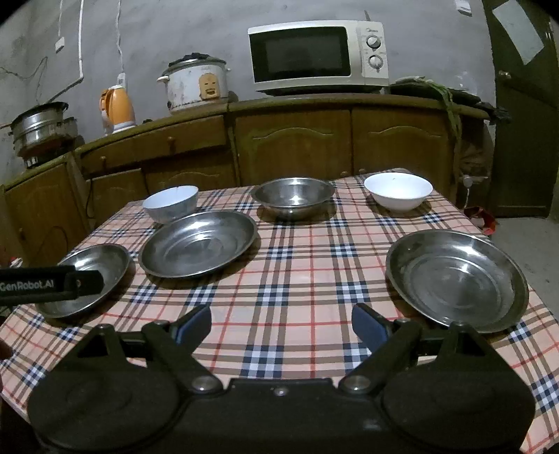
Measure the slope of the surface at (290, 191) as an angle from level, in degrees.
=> 48°.
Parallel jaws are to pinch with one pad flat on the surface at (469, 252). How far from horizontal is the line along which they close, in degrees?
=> 54°.
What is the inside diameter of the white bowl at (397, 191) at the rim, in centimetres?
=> 13.4 centimeters.
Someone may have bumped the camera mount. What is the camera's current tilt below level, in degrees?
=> 27°.
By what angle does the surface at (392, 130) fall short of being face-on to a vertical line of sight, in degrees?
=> 87°.
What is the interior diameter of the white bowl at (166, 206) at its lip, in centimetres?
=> 11.9 centimeters.
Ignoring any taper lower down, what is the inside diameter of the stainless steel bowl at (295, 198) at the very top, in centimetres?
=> 14.5 centimeters.
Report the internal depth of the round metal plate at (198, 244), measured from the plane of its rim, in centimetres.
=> 2.6 centimeters.
